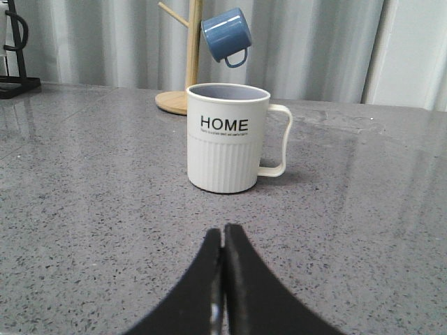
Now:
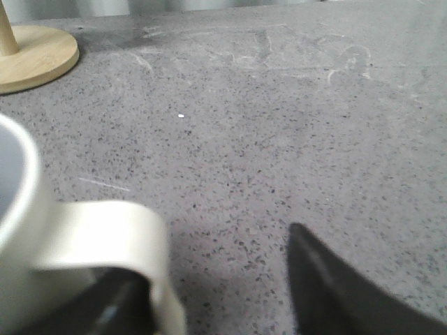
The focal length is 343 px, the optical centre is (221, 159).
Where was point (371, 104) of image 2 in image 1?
[379, 142]
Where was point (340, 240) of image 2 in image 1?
[350, 171]
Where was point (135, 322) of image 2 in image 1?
on the gripper
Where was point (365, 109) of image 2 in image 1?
[375, 143]
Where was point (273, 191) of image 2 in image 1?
[322, 157]
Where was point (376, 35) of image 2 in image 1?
[393, 120]
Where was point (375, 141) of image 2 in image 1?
[376, 152]
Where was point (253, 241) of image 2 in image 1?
[312, 166]
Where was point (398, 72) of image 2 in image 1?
[399, 134]
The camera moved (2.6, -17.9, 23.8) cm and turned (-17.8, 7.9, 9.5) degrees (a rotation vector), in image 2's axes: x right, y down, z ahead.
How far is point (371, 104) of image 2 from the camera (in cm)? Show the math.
Same point in image 1: (379, 142)
Lens distortion: small
With the camera's turn undone = (379, 142) rotated by (17.8, -7.9, -9.5) degrees = (320, 11)
Parallax in y = 11 - 104 = -93 px
Pixels from centre = 11 - 159 = -148 px
Depth = (focal length × move down - pixels from centre × move ahead) / parallax = (343 × (-17.9) - (-148) × 23.8) / (-93) = (-6139.7 - (-3522.4)) / (-93) = -2617.3 / (-93) = 28.1 cm
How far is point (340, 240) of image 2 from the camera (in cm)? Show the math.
Same point in image 1: (350, 171)
Lens distortion: small
With the camera's turn undone = (350, 171) rotated by (17.8, -7.9, -9.5) degrees = (294, 46)
Parallax in y = 46 - 240 = -194 px
Pixels from centre = 46 - 159 = -113 px
Depth = (focal length × move down - pixels from centre × move ahead) / parallax = (343 × (-17.9) - (-113) × 23.8) / (-194) = (-6139.7 - (-2689.4)) / (-194) = -3450.3 / (-194) = 17.8 cm
